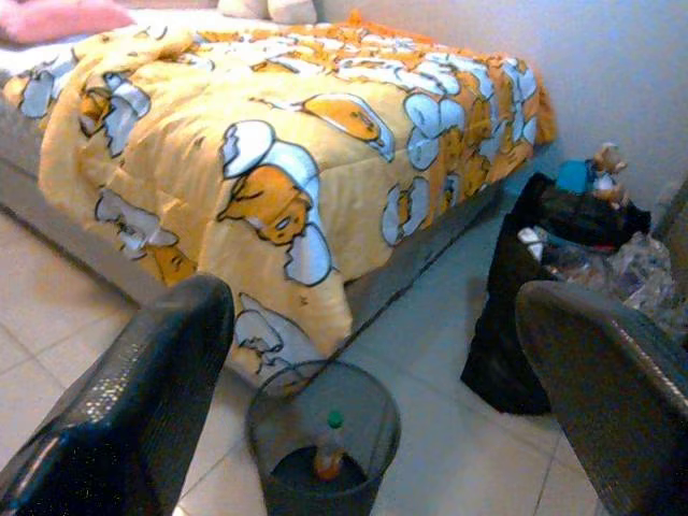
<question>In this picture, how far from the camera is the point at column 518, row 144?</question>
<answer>1375 mm</answer>
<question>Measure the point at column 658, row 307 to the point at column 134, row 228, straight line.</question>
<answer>1028 mm</answer>
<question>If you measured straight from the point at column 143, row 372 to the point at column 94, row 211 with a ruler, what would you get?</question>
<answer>977 mm</answer>
